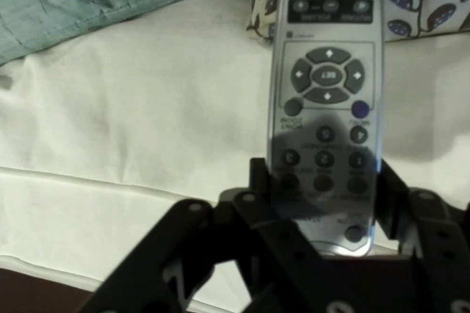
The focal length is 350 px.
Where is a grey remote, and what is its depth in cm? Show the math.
Location: (327, 67)
Edges: (269, 111), (381, 114)
Span in the image = √((381 − 269)² + (114 − 111)²) = 112 px
True span ≈ 4.7 cm
Distance from the camera = focal length × true span ÷ span in the image = 350 × 4.7 ÷ 112 = 14.7 cm
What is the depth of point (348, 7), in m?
0.152
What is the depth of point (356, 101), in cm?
14.6
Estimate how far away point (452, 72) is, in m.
0.216
